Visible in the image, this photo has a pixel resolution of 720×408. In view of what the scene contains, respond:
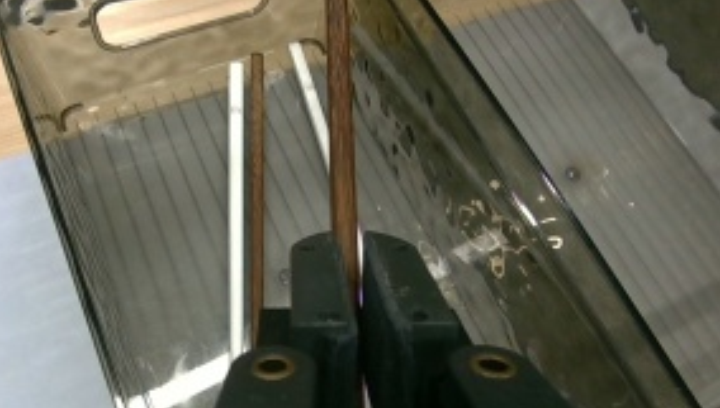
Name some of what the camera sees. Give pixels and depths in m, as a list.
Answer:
- bin (59, 191): 0.182 m

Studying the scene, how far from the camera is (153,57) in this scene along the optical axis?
271 millimetres

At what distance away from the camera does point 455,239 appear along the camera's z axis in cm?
26.2

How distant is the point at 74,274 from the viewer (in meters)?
0.162

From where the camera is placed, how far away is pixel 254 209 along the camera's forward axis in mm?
257

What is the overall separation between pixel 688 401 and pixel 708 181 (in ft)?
0.595

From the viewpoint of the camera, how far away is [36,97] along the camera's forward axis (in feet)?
0.723

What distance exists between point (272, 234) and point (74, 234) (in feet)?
0.324

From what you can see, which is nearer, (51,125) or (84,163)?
(51,125)

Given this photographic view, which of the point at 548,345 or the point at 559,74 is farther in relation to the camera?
the point at 559,74

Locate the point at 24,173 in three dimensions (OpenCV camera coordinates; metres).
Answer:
(-0.162, -0.015, 0.251)

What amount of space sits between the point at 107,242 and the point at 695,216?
303mm

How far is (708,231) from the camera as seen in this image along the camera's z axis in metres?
0.309

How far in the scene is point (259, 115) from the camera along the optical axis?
28.2 centimetres

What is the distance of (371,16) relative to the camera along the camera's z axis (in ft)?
0.882

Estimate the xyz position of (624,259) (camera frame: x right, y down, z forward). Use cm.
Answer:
(13.3, 2.9, 29.1)

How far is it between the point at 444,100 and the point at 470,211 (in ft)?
0.162

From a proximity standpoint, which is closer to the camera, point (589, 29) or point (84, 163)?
point (84, 163)
